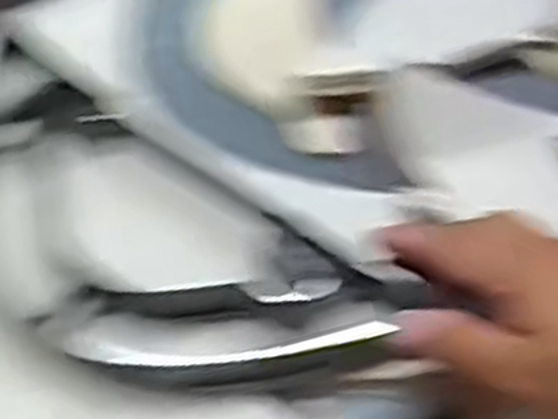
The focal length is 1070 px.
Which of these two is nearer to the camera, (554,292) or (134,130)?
(554,292)

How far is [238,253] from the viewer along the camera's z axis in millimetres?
499

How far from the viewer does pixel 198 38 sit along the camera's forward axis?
59.8 cm

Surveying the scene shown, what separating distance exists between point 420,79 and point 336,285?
13.0cm

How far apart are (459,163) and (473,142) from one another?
12 millimetres

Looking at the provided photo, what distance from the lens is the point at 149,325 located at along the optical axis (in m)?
0.50

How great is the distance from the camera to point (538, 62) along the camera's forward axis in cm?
60.7

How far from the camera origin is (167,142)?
53.4 cm

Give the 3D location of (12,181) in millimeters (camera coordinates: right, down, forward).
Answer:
(-132, -14, 523)

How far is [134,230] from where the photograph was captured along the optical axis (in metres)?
0.51

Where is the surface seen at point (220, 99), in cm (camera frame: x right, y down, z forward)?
(-3.2, -5.9, 58.0)

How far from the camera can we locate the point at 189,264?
49.6 cm

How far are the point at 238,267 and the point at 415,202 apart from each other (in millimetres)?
103

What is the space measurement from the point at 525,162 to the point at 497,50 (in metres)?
0.09

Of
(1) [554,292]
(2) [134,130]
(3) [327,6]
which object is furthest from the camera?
(3) [327,6]

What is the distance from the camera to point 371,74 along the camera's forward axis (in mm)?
561

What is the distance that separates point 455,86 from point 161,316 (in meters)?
0.19

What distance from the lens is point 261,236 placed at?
504 mm

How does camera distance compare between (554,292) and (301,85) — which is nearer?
(554,292)

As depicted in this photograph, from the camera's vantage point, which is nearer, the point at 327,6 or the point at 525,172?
the point at 525,172

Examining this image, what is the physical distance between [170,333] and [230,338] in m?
0.03

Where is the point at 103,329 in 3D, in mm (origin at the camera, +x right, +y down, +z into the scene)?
(-83, 57, 497)

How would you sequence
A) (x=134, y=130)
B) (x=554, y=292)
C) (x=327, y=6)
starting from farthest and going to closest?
(x=327, y=6) > (x=134, y=130) > (x=554, y=292)
